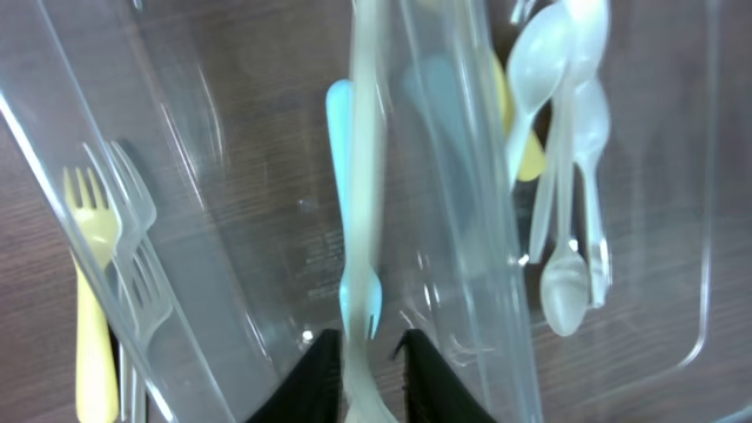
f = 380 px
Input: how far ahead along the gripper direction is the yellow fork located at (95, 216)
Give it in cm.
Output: 11.1cm
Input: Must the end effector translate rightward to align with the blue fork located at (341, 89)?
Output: Nope
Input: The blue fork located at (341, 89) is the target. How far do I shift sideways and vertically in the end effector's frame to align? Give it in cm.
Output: Left by 1.8cm, up by 4.1cm
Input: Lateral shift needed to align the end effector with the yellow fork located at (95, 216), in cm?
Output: Left by 15.1cm
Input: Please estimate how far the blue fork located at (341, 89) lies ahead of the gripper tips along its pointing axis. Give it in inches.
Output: 5.6in
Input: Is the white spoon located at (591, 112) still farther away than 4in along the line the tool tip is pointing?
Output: Yep
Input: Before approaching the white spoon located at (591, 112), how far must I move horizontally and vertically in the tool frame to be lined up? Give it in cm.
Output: Right by 13.1cm, up by 2.6cm
